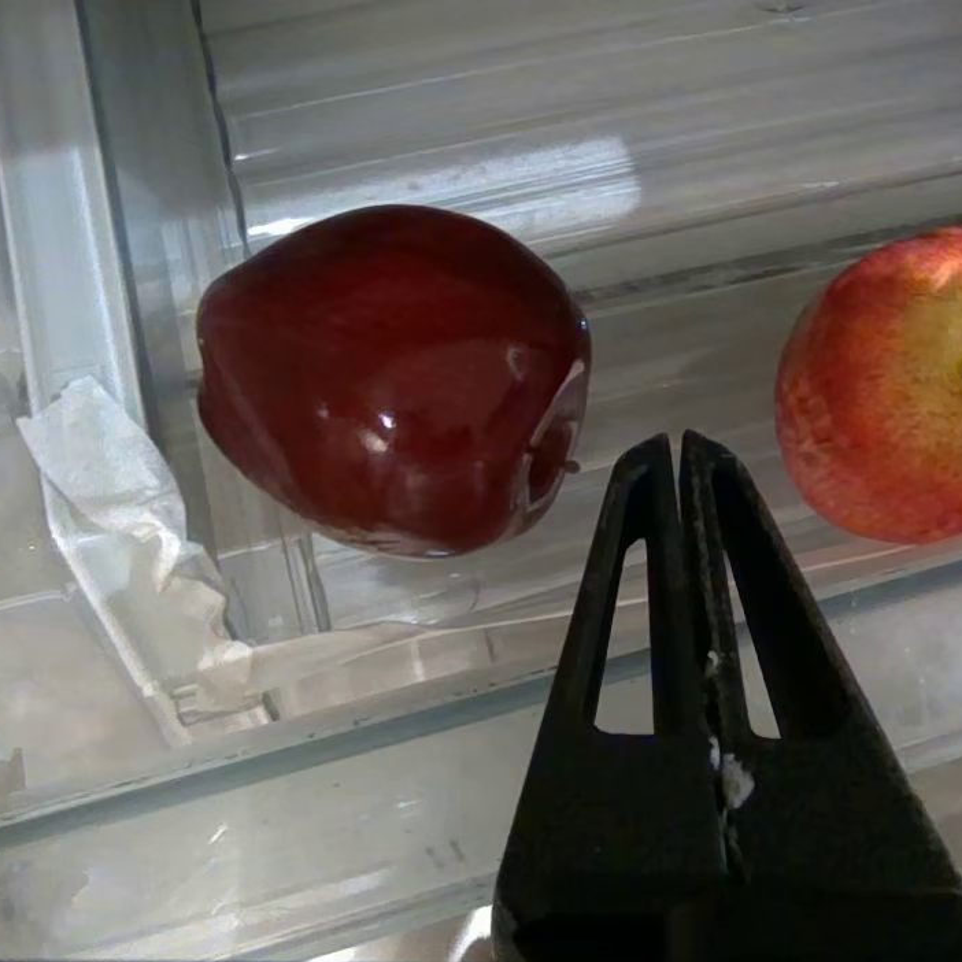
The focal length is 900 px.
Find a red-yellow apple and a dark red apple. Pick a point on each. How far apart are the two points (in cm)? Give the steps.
Red-yellow apple: pixel (940, 383), depth ≈ 18.9 cm
Dark red apple: pixel (392, 377), depth ≈ 17.9 cm
Gap across the image ≈ 11.4 cm
Depth gap = 18.9 - 17.9 = 1.0 cm
Straight-line distance = √(gap across the image² + depth gap²) = √(11.4² + 1.0²) = 11.4 cm
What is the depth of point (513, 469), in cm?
19.1
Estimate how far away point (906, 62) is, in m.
0.284
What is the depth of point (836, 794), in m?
0.080
